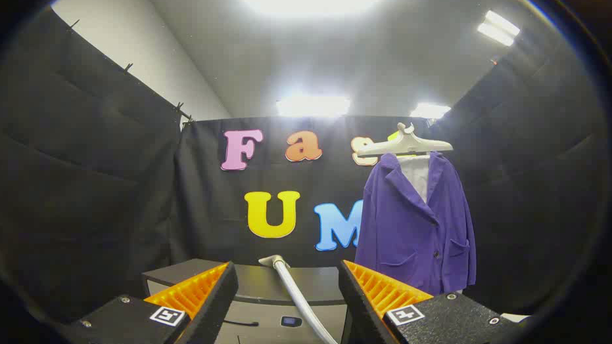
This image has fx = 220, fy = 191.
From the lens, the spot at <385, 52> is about 6.8 feet away.
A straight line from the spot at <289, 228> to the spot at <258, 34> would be 6.4 feet long.
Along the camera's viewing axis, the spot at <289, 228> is 3.7 feet out.
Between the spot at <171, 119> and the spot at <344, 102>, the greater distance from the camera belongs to the spot at <344, 102>.
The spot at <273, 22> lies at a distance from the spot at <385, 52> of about 4.5 feet.
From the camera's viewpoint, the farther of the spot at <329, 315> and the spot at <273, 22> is the spot at <273, 22>.
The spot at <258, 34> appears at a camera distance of 5.3 feet.
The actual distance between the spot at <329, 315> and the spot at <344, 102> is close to 11.0 feet.
